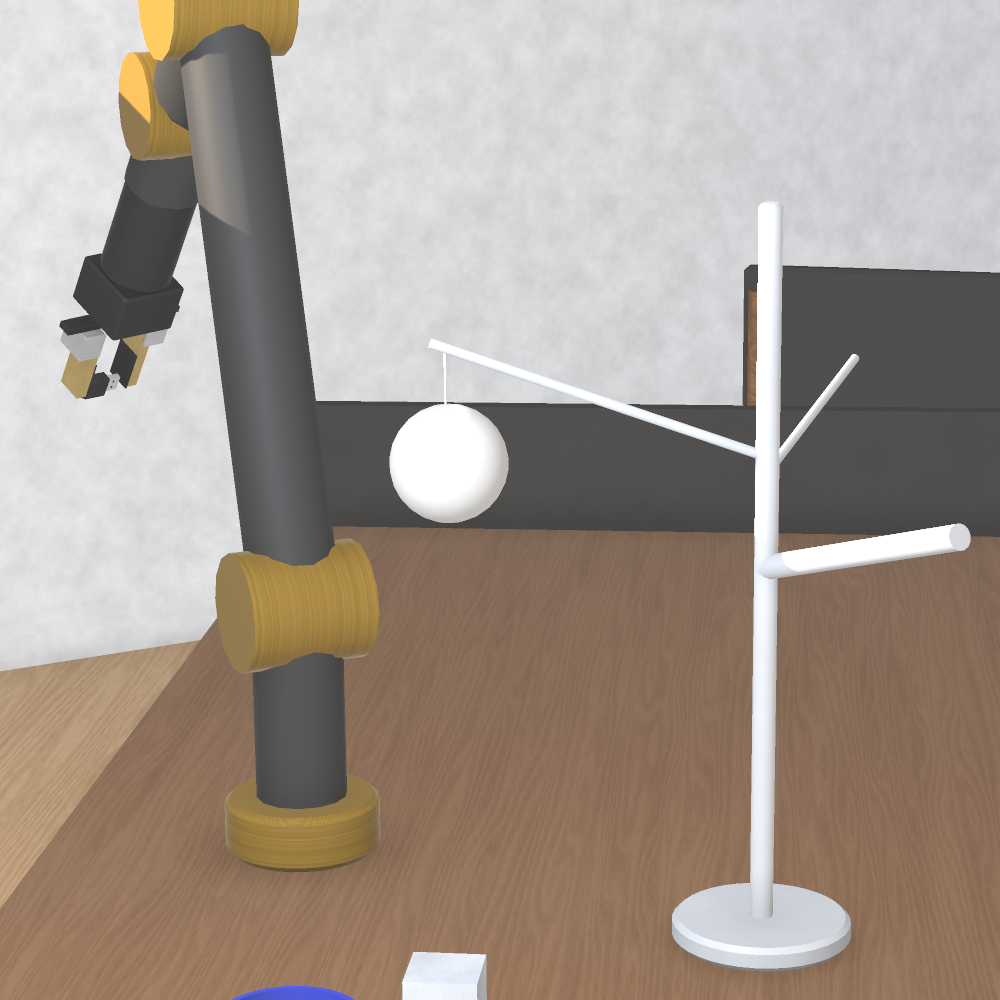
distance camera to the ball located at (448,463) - 1.41 metres
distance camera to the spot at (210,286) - 1.62 metres
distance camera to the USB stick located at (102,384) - 1.97 metres
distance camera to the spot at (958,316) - 3.24 metres
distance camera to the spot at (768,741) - 1.48 metres
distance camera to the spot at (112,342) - 4.52 metres
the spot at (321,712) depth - 1.61 metres
